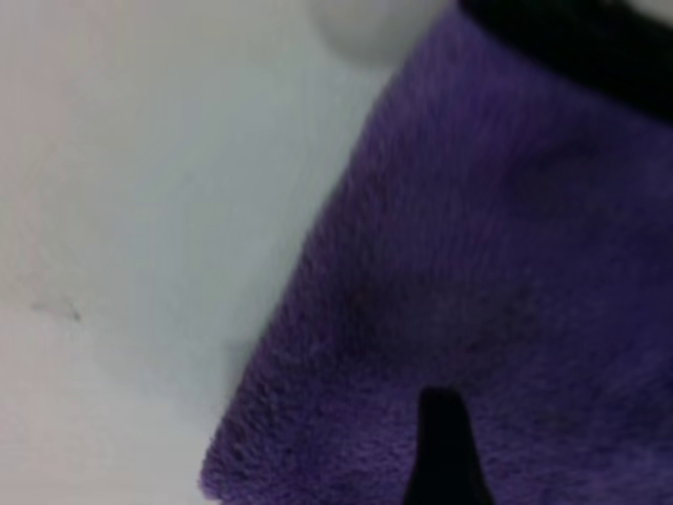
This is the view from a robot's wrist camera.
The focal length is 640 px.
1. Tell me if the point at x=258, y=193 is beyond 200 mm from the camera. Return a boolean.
false
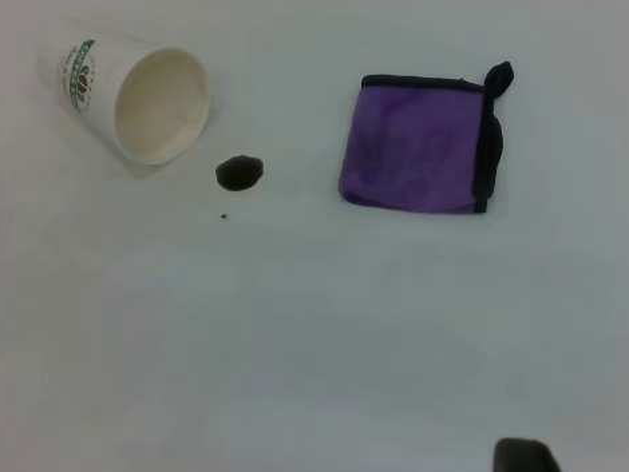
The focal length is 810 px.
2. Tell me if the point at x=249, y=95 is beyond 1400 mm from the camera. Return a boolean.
false
